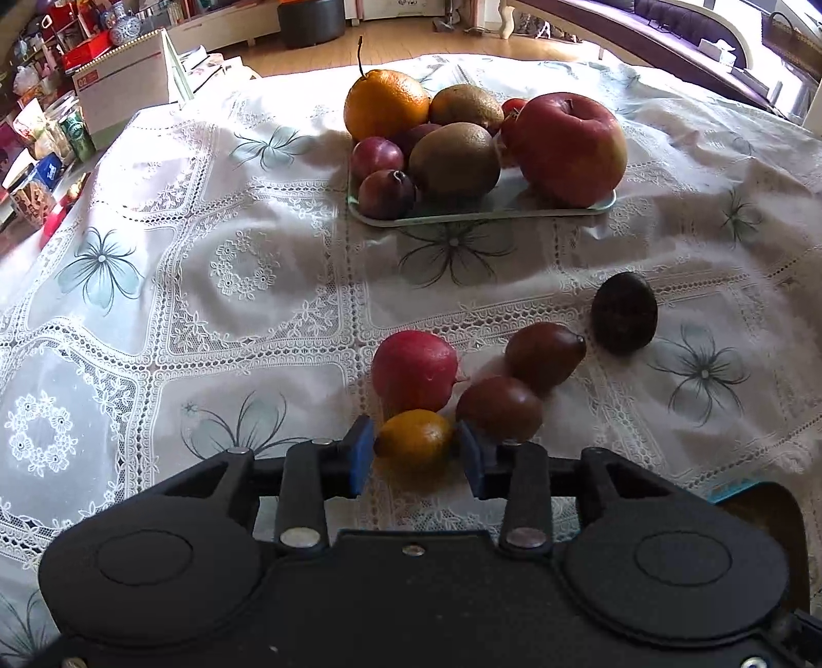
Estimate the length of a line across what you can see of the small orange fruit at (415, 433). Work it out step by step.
Actual size ~ 2.9 cm
Opposite edges: (403, 472), (423, 409)
Apparent size = sqrt((423 - 403)**2 + (472 - 409)**2) = 66 px
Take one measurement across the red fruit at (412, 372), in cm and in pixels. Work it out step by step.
Actual size ~ 4.2 cm
Opposite edges: (371, 378), (458, 366)
Apparent size = sqrt((458 - 371)**2 + (378 - 366)**2) = 88 px
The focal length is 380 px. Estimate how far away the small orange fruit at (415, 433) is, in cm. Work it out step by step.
Distance from the camera = focal length * actual size / apparent size = 380 * 2.9 / 66 = 16.7 cm
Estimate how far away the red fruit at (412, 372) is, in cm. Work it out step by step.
Distance from the camera = focal length * actual size / apparent size = 380 * 4.2 / 88 = 18.1 cm
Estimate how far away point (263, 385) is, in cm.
19.8
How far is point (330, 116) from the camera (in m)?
0.304
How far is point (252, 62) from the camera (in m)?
1.598
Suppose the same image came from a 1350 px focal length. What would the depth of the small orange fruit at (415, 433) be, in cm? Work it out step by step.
Distance from the camera = focal length * actual size / apparent size = 1350 * 2.9 / 66 = 59.3 cm
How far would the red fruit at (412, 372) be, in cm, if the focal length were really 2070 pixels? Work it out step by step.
Distance from the camera = focal length * actual size / apparent size = 2070 * 4.2 / 88 = 98.8 cm
